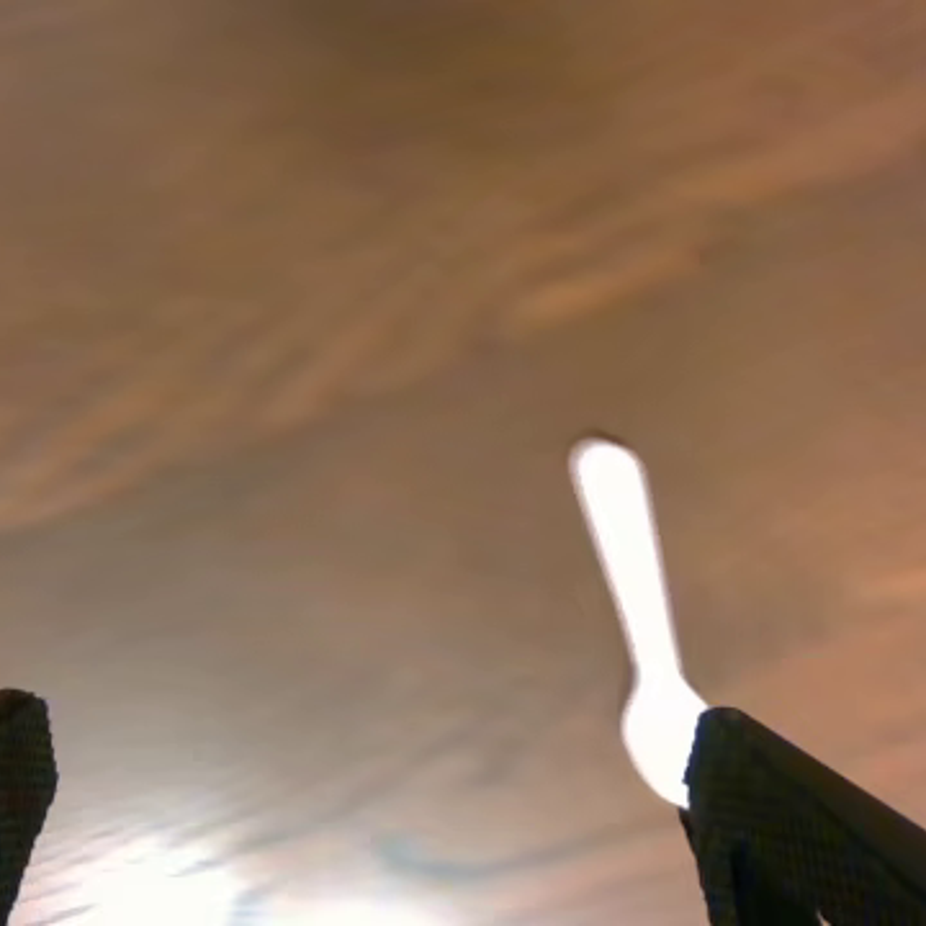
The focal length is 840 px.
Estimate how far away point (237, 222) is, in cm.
36.2
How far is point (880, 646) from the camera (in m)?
0.377
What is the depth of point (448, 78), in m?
0.370
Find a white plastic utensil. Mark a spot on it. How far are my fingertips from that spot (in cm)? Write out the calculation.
Where the fingertips would meet: at (361, 766), depth ≈ 9.5 cm
White plastic utensil: at (664, 708), depth ≈ 36.8 cm
Forward = object depth - fingertip depth = 36.8 - 9.5 = 27.3 cm
Right of the fingertips ≈ 13.4 cm
Down from the fingertips ≈ 7.5 cm
Straight-line distance = √(forward² + right² + down²) = √(27.3² + 13.4² + 7.5²) = 31.3 cm
